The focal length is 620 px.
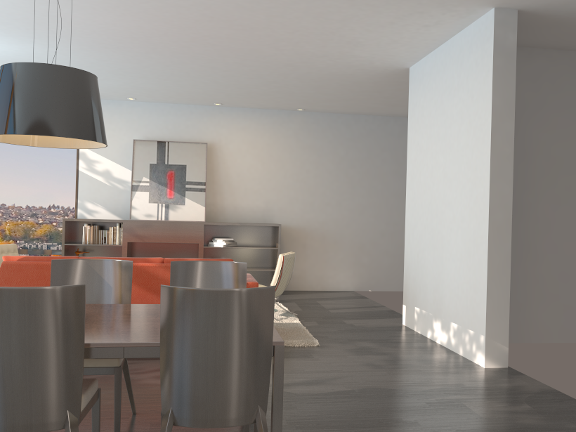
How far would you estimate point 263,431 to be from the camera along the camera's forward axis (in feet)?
8.59

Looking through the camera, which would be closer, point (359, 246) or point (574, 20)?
point (574, 20)

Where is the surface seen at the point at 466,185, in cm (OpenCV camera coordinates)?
(169, -29, 585)

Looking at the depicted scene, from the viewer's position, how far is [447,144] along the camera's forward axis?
6341 mm

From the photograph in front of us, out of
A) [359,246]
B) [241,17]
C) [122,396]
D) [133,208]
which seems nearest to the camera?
[122,396]

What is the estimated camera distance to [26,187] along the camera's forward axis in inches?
409

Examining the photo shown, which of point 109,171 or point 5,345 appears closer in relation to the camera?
point 5,345

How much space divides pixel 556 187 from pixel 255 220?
5492mm

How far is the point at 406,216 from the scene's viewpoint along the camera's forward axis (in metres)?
7.55

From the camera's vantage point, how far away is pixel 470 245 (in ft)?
18.7

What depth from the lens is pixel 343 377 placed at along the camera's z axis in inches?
195

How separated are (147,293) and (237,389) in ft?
11.4

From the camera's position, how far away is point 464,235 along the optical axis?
585 centimetres

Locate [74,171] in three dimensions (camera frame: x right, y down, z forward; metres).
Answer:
(-3.54, -0.74, 10.49)

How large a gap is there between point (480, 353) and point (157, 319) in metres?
3.29

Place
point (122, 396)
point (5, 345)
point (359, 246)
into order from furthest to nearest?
1. point (359, 246)
2. point (122, 396)
3. point (5, 345)

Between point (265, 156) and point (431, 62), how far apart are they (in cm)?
451

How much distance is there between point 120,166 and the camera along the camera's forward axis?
10.5 meters

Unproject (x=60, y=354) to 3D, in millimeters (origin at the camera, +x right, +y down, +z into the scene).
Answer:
(-888, 542, 2476)

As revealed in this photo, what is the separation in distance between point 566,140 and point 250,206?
18.4 ft

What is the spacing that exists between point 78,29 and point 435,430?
527cm

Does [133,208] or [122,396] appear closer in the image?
[122,396]

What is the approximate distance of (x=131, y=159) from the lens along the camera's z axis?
10545 mm
